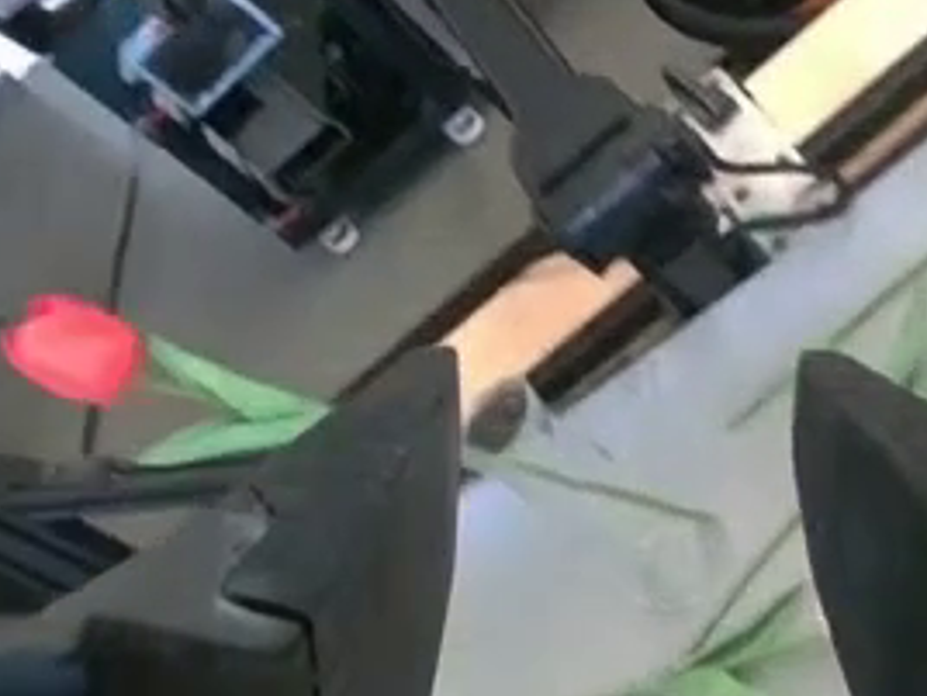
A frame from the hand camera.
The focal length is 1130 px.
Q: Sweeping the red tulip at <77, 351> closer to the green stem at <728, 604>: fingers go on which side of the red tulip at <77, 351>, right or left, in the camera view?
A: Left.
Q: Suppose the red tulip at <77, 351> leans over sideways onto the green stem at <728, 604>. Which side of the red tulip at <77, 351> should be propped, left or right, camera's view?
A: Right.
Q: With y measured downward from the top of the image, whose center has the higher y number, the red tulip at <77, 351> or the green stem at <728, 604>?
A: The green stem.
